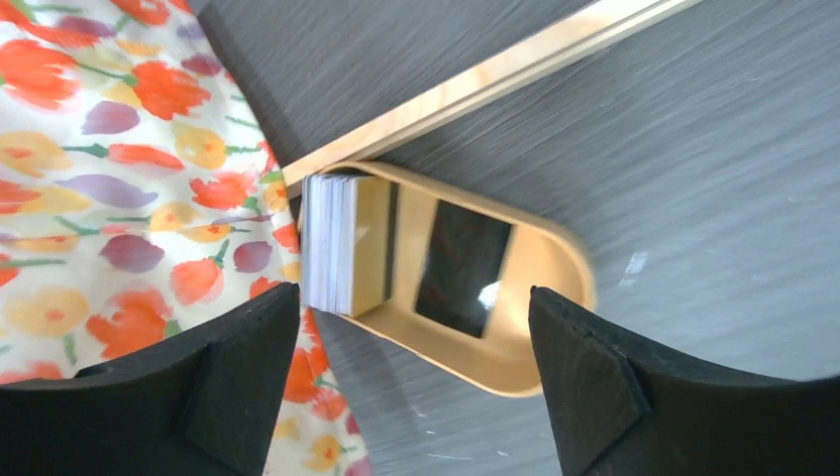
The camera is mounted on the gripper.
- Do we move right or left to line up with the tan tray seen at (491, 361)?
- Should be right.
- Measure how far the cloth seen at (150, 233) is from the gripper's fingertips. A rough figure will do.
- About 16 cm.
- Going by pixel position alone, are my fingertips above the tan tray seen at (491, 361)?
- Yes.
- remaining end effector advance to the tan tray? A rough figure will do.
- Estimated 4 cm.
